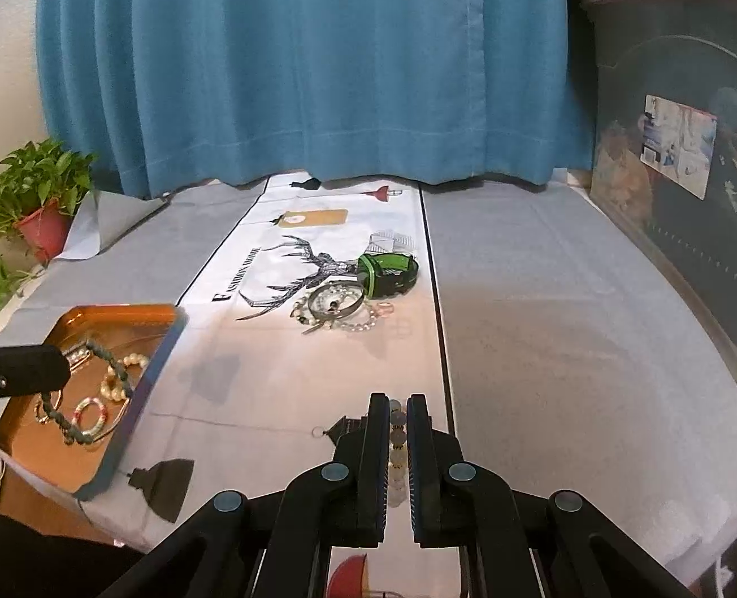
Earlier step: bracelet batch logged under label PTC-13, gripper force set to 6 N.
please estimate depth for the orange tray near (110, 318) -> 381 millimetres
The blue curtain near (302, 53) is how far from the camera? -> 497 millimetres
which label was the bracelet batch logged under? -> PTC-13
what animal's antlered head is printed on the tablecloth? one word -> Deer
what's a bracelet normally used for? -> It's worn around the wrist as jewelry.
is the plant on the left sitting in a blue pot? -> No, the pot is red.
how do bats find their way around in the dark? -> Many bats use echolocation, making calls and listening for the echoes.
